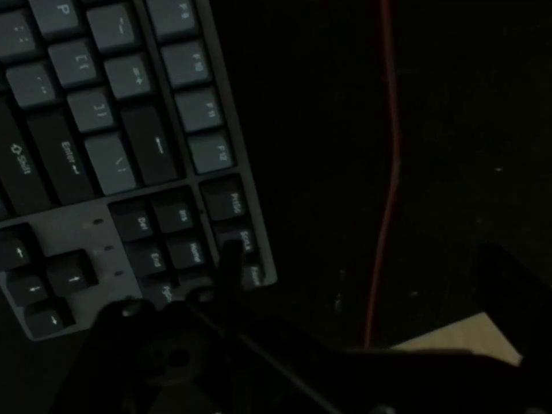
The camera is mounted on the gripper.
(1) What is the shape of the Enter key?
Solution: A long rectangle
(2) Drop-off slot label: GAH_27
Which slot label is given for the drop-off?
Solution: The drop-off slot label is GAH_27.
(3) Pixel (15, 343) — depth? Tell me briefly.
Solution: About 23.0 centimetres from the camera.
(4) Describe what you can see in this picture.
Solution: A computer keyboard with grey and black keys lies at the upper left on a very dark surface. A thin red cable runs down the right of it, and a pale, flat object shows near the bottom right. The dark shapes of a gripper reach in from the bottom edge.
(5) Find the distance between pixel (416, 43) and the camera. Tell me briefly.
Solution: It's 21.4 centimetres away.
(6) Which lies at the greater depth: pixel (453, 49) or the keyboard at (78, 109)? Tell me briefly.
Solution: The more distant is pixel (453, 49).
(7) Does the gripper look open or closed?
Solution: It looks open, with a wide gap between its dark fingers.
